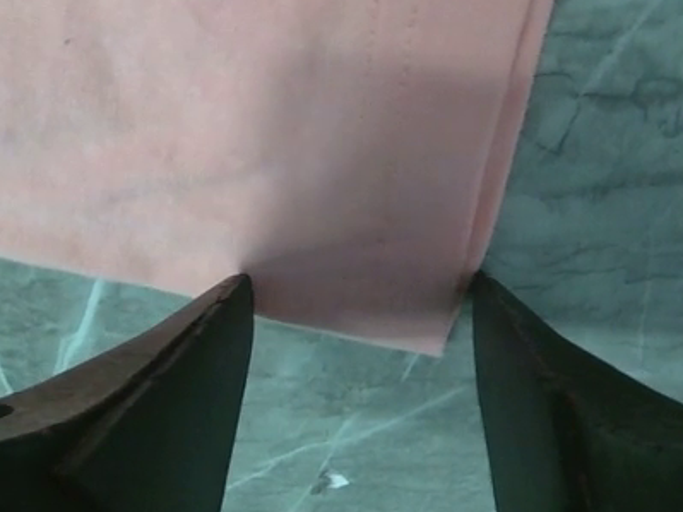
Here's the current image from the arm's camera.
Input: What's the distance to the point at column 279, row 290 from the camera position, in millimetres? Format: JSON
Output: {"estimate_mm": 157}
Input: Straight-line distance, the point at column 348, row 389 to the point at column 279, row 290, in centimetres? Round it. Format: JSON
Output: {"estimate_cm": 4}
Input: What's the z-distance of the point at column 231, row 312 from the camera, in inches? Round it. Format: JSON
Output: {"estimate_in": 5}
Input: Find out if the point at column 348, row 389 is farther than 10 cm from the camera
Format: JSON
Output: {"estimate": true}
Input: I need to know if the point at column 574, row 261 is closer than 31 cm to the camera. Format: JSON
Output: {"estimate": true}
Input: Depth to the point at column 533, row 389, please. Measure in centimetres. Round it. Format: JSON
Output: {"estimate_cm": 9}
